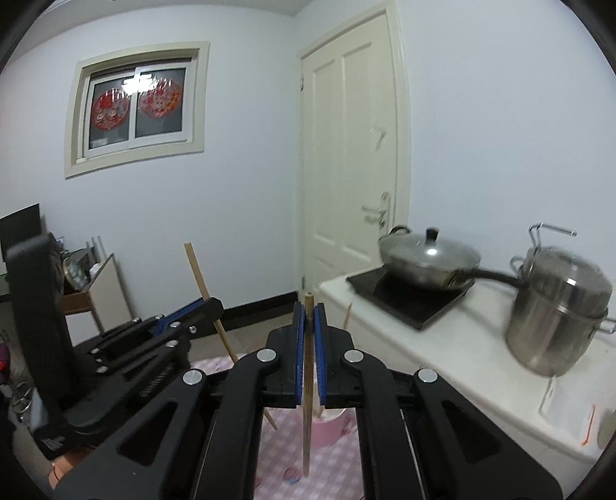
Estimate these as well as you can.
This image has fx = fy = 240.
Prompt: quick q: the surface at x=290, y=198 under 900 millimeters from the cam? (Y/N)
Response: N.

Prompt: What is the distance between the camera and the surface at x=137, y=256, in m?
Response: 1.240 meters or so.

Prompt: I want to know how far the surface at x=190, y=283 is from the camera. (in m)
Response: Maybe 1.483 meters.

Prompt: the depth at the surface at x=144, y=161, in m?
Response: The surface at x=144, y=161 sits about 1.112 meters away.

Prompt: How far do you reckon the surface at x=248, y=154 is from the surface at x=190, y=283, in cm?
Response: ~94.0 centimeters

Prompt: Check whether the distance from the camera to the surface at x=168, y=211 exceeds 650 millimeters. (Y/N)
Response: Y.

